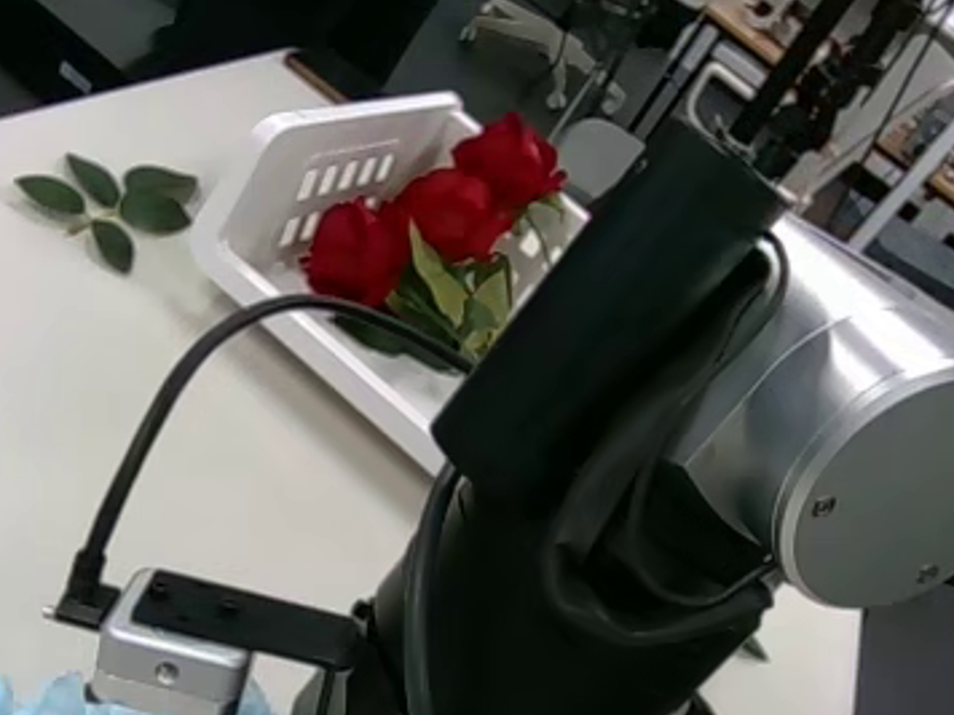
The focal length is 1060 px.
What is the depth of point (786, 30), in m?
2.826
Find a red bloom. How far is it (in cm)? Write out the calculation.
Position in the image: (510, 159)
Endpoints: (482, 134), (545, 196)
Span in the image = sqrt((545 - 482)^2 + (196 - 134)^2) = 88 px
Real span ≈ 6.4 cm
Distance = focal length * real span / span in the image = 1060 * 6.4 / 88 = 77.1 cm
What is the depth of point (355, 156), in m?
0.771
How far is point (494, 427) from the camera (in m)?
0.244
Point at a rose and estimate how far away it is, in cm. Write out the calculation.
Position in the image: (456, 218)
Endpoints: (419, 178), (495, 249)
Span in the image = sqrt((495 - 419)^2 + (249 - 178)^2) = 104 px
Real span ≈ 7.4 cm
Distance = focal length * real span / span in the image = 1060 * 7.4 / 104 = 75.4 cm
